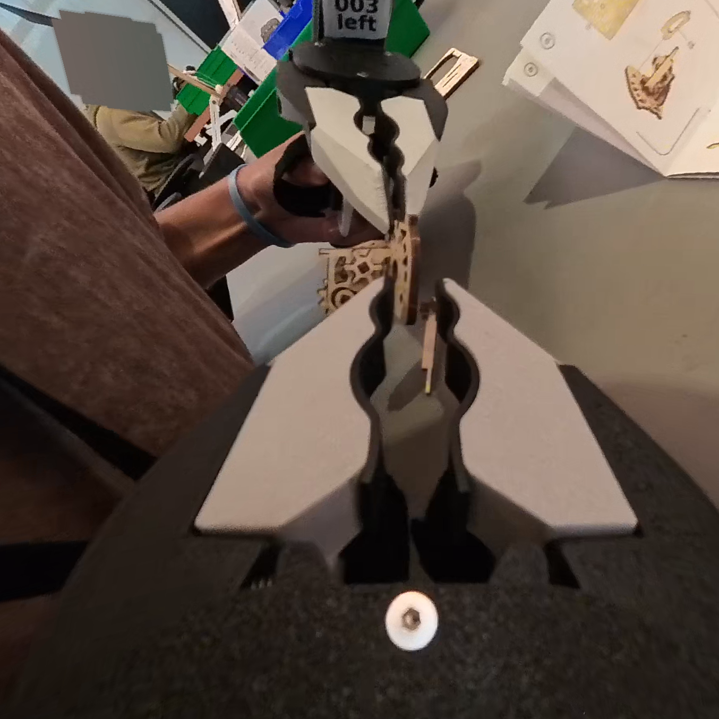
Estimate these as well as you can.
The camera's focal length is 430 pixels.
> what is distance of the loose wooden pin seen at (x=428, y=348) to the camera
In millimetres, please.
Around 238 mm.
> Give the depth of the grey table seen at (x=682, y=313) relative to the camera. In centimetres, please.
About 14.4 cm.
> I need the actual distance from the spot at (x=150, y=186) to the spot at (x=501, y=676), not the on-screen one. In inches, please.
About 94.1 in.
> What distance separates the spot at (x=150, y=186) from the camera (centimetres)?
Roughly 206.8 cm from the viewpoint.
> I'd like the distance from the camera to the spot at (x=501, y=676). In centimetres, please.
I'd say 4.6 cm.
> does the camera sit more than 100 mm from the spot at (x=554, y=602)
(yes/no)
No
